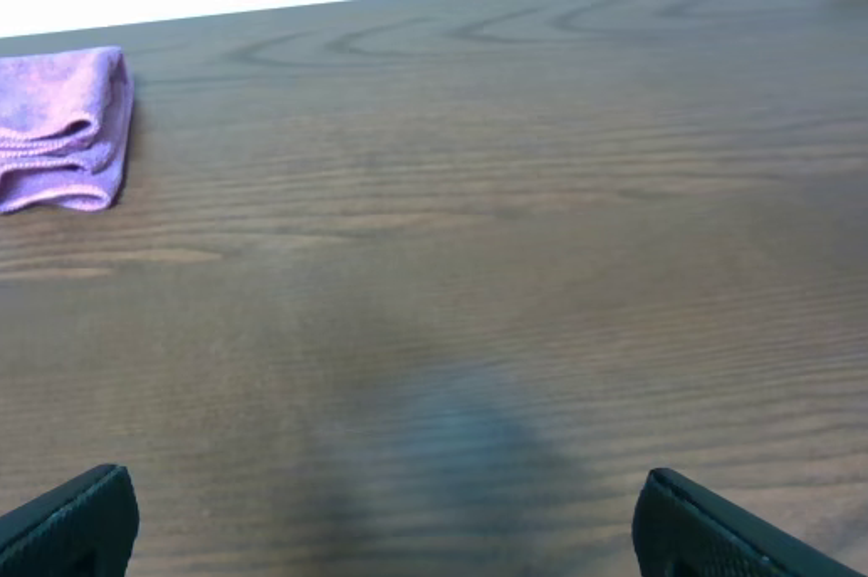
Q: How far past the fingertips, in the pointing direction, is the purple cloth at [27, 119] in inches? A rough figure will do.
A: 11 inches ahead.
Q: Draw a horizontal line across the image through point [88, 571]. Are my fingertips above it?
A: Yes.
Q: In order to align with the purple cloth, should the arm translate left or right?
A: I'm going with left.
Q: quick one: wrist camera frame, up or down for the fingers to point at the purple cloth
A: Up, toward the purple cloth.
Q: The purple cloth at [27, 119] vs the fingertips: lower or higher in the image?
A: In the image, the purple cloth at [27, 119] appears higher than the fingertips.
